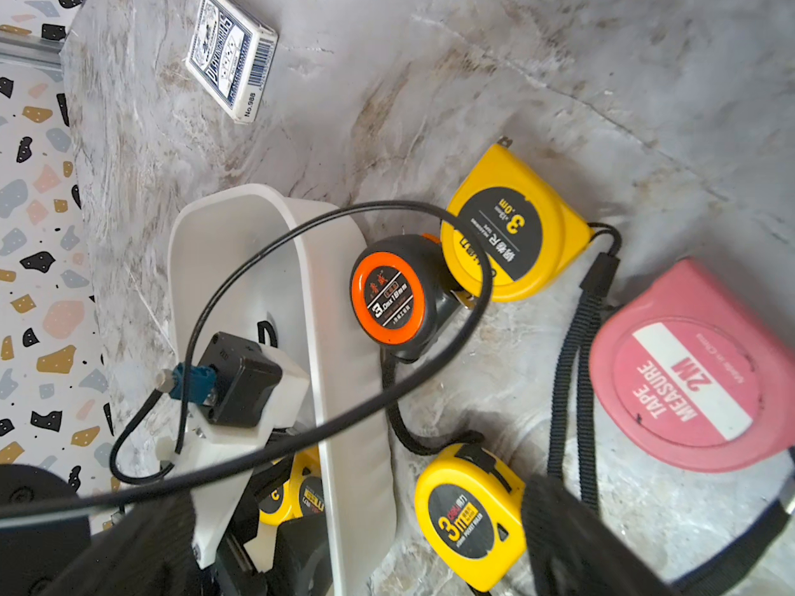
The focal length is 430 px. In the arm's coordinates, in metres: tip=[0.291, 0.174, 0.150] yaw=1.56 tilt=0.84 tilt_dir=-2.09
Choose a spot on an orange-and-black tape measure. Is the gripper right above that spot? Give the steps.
Orange-and-black tape measure: pixel (388, 294)
Going straight down, the gripper lands at: (567, 363)
Error right in the image ≈ -0.076 m
Error up in the image ≈ 0.021 m
Image right, in the arm's axes = (cos(yaw), sin(yaw)) = (cos(1.56), sin(1.56)) = (0.011, 1.000)
Image up, in the arm's axes = (-sin(yaw), cos(yaw)) = (-1.000, 0.011)
Move = error right × image right + error up × image up = -0.076 × (0.011, 1.000) + 0.021 × (-1.000, 0.011) = (-0.022, -0.076) m
Goal = tip + move = (0.291, 0.174) + (-0.022, -0.076) = (0.269, 0.098) m
Distance to move = √((-0.022)² + (-0.076)²) = 0.079 m
Lined up (within 0.02 m)? 0.079 ≥ 0.02, so no
